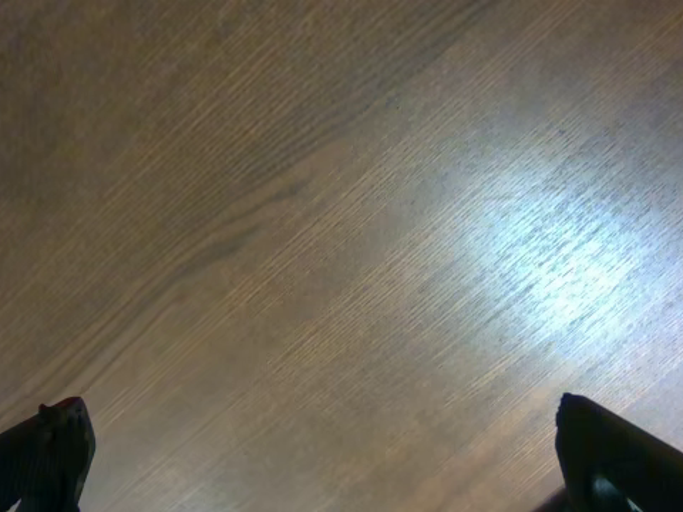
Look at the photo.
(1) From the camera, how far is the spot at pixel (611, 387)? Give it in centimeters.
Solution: 35 cm
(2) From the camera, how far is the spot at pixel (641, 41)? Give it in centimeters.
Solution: 29 cm
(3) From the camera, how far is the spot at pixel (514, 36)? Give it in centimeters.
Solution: 27 cm
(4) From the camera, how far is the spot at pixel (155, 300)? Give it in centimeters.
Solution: 27 cm
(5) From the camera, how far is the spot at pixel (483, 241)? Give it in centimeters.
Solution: 30 cm
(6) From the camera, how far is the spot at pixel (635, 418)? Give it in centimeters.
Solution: 36 cm
